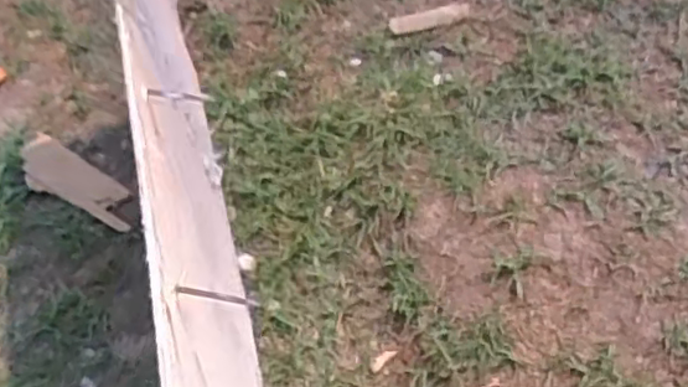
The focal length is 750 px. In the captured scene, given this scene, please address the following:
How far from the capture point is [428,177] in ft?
2.63

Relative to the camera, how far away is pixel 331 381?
0.72 m

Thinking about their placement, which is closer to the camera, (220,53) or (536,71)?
(536,71)

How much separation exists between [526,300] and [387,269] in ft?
0.48

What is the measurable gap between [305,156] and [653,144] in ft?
1.24

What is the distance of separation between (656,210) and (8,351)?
2.233 ft

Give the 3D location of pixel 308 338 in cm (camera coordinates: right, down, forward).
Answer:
(-3.5, 14.6, 75.5)

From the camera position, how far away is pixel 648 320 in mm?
637

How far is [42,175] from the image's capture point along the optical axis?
94.2 cm

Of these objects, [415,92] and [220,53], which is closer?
[415,92]

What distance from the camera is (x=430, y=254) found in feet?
2.46

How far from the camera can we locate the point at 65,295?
2.769 ft

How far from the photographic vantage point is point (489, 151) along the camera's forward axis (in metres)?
0.79

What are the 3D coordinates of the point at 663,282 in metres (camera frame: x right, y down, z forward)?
(0.285, 0.079, 0.650)

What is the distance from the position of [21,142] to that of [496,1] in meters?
0.62

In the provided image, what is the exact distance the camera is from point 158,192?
19.32 inches

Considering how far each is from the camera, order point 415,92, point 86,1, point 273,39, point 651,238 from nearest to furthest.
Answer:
1. point 651,238
2. point 415,92
3. point 273,39
4. point 86,1

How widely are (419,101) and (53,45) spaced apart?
562mm

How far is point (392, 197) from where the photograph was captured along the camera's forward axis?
80.2cm

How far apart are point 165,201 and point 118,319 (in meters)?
0.36

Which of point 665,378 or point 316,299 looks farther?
point 316,299

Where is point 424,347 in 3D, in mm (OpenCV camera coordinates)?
(77, 145, 699)

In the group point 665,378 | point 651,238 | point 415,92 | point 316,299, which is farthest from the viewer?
point 415,92
